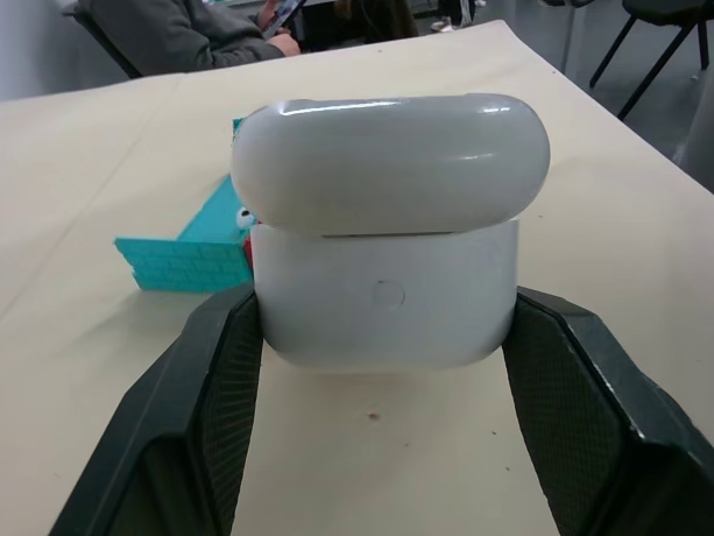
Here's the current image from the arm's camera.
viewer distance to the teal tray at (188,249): 23.5 cm
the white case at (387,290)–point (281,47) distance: 99.9 cm
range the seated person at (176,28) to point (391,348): 93.3 cm
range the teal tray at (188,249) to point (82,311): 8.5 cm
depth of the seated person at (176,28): 82.7 cm
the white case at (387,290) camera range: 8.4 cm
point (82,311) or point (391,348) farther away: Point (82,311)
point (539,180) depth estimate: 7.8 cm
